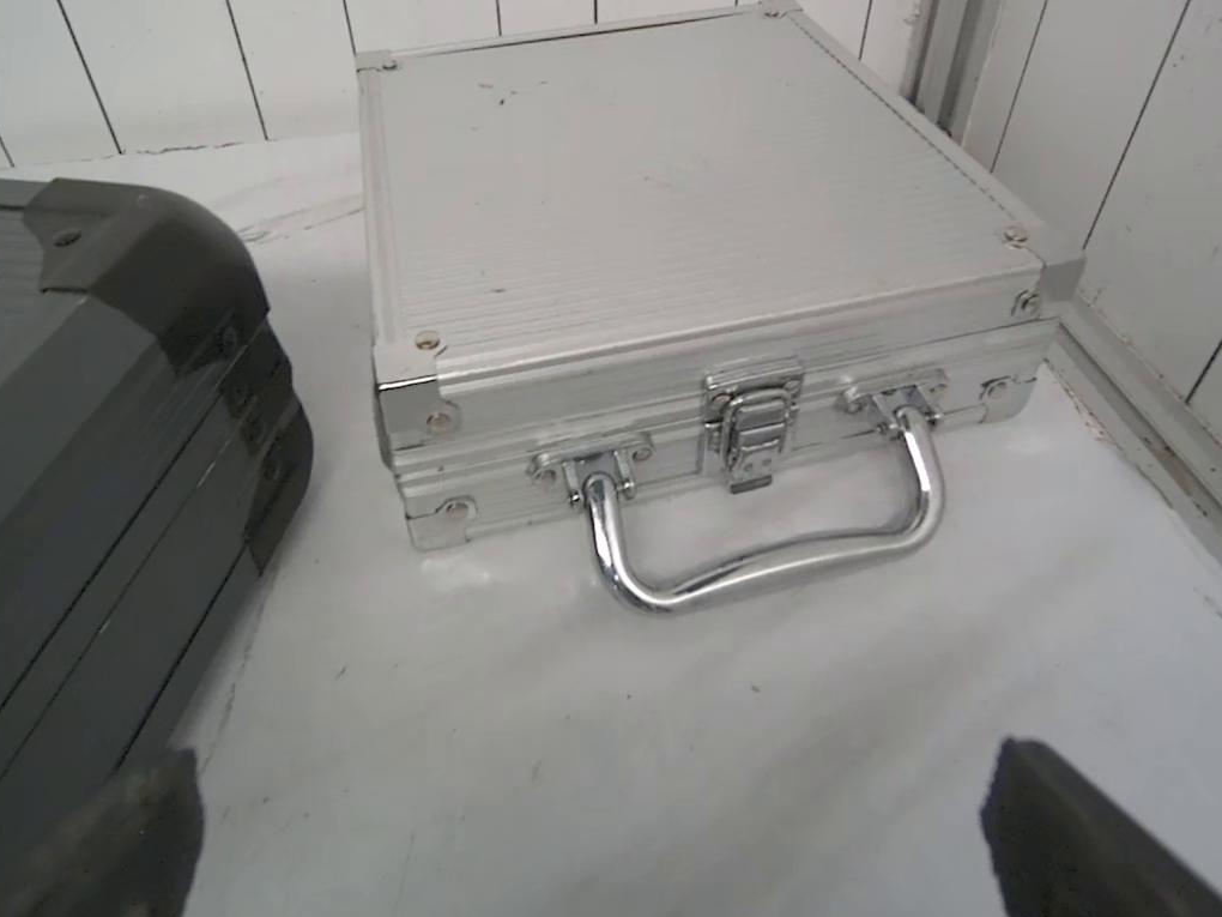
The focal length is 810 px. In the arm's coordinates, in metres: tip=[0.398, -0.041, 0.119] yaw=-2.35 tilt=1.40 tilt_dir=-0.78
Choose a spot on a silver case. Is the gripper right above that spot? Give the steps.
Silver case: at (687, 216)
Where the gripper would land: below the picture
Offset right in the picture ≈ 0.027 m
Offset up in the picture ≈ 0.191 m
Picture right, in the arm's axes = (cos(yaw), sin(yaw)) = (cos(-2.35), sin(-2.35)) = (-0.703, -0.711)
Picture up, in the arm's axes = (-sin(yaw), cos(yaw)) = (0.711, -0.703)
Move = offset right × picture right + offset up × picture up = 0.027 × (-0.703, -0.711) + 0.191 × (0.711, -0.703) = (0.117, -0.153) m
Target = tip + move = (0.398, -0.041) + (0.117, -0.153) = (0.515, -0.194) m
Distance to move = √(0.117² + (-0.153)²) = 0.193 m
Lined up (within 0.02 m)? 0.193 ≥ 0.02, so no
